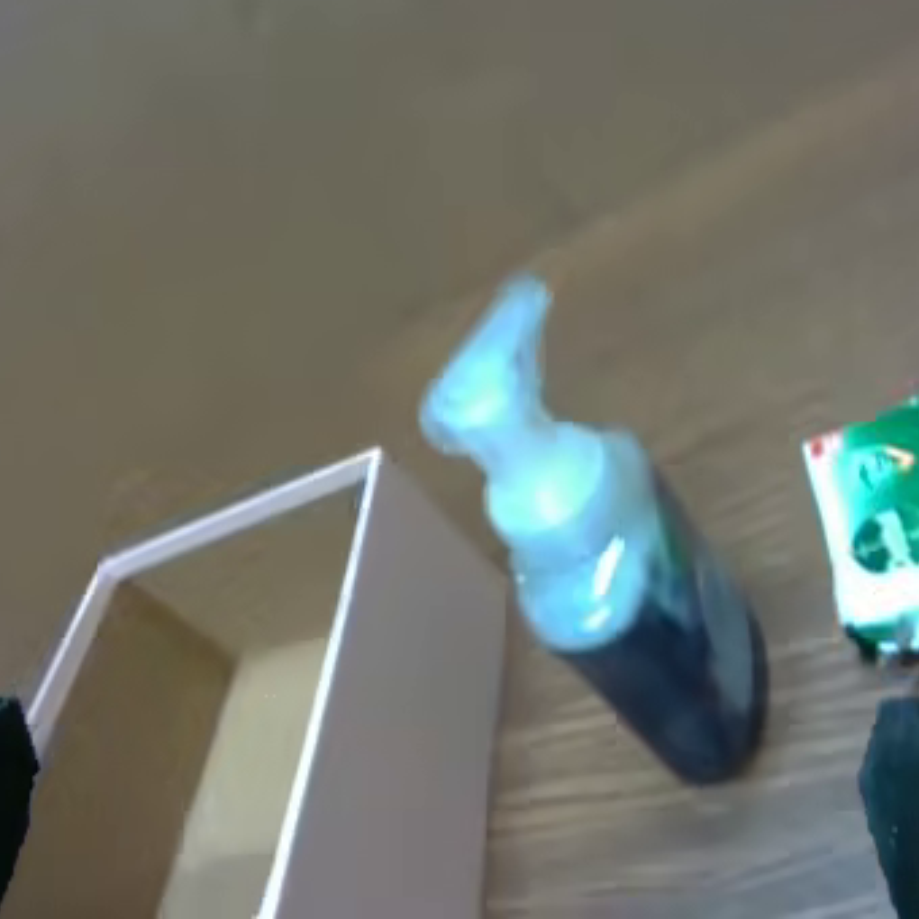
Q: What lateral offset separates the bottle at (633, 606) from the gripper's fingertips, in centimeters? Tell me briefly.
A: Approximately 5.7 centimetres right.
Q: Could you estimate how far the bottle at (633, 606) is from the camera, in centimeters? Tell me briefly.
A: 25.5 centimetres from the camera.
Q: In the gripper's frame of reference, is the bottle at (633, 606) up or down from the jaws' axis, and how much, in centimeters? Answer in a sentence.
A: It's 8.2 centimetres down in the gripper's frame.
